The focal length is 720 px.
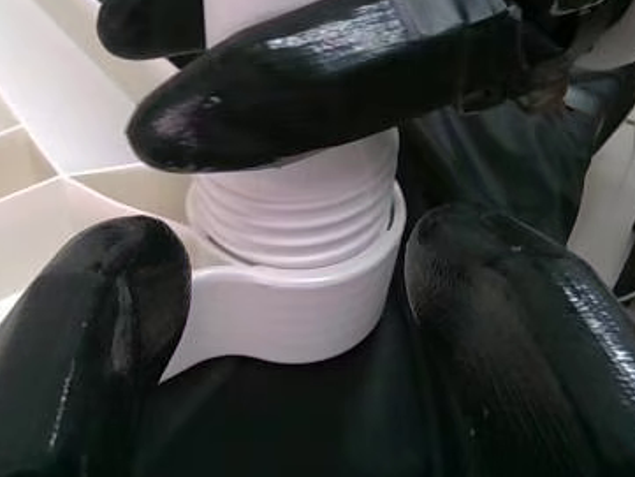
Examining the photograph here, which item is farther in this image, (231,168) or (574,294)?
(231,168)

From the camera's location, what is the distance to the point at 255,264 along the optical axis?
0.488 ft

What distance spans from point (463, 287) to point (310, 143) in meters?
0.040

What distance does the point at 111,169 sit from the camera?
0.155 meters

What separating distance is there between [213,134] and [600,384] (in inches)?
2.64

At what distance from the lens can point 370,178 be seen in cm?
14.2

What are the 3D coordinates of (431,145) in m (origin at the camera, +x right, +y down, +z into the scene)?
(0.036, -0.030, 0.231)

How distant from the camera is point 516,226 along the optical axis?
0.288 ft

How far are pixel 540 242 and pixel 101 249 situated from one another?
50mm

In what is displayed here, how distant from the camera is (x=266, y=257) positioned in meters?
0.147

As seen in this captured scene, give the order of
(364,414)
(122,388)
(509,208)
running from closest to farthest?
(122,388), (364,414), (509,208)

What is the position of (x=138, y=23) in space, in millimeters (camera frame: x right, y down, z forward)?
(-42, -51, 162)

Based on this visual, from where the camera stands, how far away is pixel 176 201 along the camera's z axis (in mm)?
164

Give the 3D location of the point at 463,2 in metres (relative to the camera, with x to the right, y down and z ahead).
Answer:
(0.023, -0.037, 0.113)

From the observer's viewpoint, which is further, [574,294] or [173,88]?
[173,88]

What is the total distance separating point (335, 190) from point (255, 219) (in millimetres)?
17

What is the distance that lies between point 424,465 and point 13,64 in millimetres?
181

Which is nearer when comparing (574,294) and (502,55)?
(574,294)

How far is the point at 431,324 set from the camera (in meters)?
0.092

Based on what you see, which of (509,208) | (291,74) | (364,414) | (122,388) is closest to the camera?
(122,388)

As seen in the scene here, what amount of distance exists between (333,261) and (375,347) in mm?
30

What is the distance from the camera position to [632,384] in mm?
65

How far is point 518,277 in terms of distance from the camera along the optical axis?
0.077 metres
